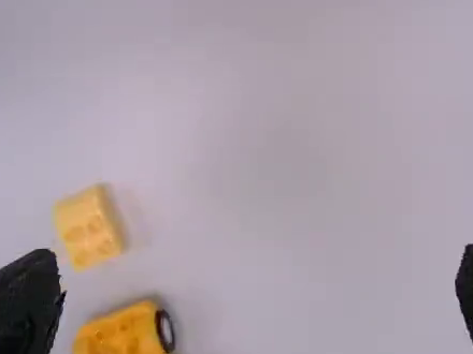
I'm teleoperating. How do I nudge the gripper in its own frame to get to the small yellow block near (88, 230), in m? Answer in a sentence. Go 0.109m left, 0.109m down and 0.138m forward.
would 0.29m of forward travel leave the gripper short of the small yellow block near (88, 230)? No.
